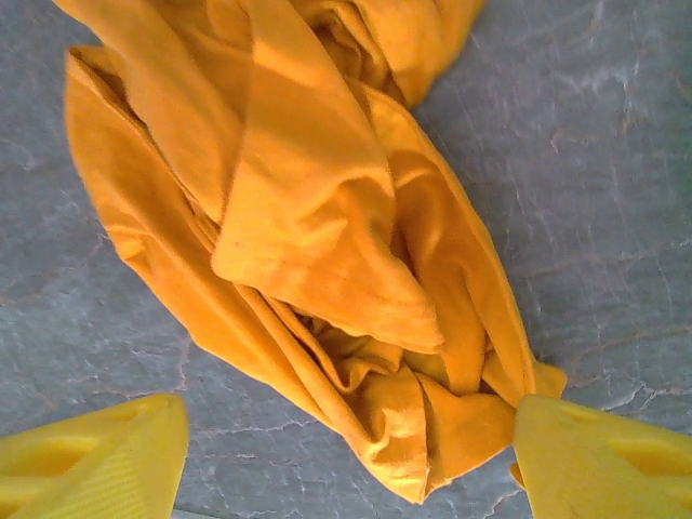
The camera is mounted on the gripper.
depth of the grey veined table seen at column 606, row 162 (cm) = 20.6
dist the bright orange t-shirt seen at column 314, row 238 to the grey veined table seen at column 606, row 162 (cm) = 14.8
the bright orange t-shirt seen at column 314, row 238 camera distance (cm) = 20.4
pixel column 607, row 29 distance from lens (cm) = 18.9
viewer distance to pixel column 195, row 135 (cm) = 17.7
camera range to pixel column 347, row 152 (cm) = 18.9
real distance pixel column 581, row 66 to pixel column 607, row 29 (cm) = 1.7
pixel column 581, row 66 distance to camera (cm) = 19.6
